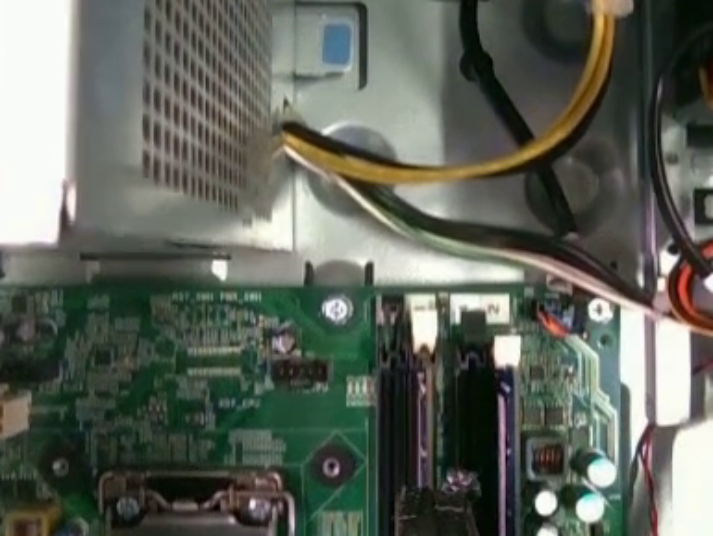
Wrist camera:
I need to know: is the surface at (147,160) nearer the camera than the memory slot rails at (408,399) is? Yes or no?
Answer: yes
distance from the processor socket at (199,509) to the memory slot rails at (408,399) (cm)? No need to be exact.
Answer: 6 cm
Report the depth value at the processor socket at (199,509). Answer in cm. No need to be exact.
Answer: 20 cm
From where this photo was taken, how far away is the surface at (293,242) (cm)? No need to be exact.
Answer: 22 cm
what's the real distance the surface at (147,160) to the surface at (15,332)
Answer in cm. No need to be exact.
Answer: 14 cm
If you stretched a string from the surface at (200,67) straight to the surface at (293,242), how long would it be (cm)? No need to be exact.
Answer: 11 cm
